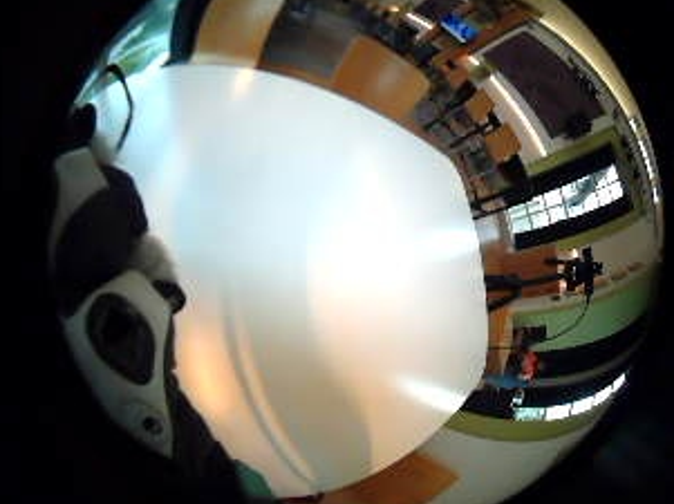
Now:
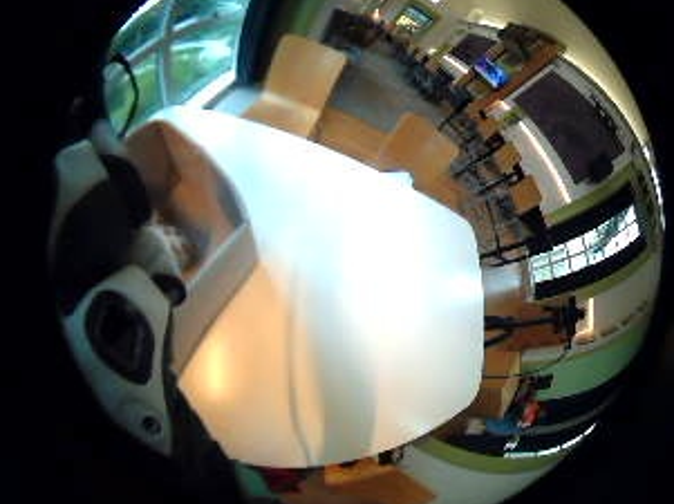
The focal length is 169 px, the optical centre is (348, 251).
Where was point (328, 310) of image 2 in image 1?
[226, 312]
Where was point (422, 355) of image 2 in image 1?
[418, 347]
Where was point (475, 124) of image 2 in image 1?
[443, 74]
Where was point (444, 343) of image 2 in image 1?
[446, 320]
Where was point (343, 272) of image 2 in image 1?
[248, 232]
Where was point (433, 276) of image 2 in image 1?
[420, 224]
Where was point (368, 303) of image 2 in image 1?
[308, 285]
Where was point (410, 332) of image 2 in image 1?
[396, 319]
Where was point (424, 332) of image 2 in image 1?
[417, 313]
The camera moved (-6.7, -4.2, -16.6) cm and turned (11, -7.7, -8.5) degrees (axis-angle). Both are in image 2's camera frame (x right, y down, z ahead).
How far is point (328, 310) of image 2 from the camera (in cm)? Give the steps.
Match in image 1: (226, 312)
Lens distortion: too large to triangulate
Depth by eye: about 29.8 cm
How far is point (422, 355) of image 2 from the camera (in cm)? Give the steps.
Match in image 1: (418, 347)
Lens distortion: too large to triangulate
Depth by eye: about 35.3 cm
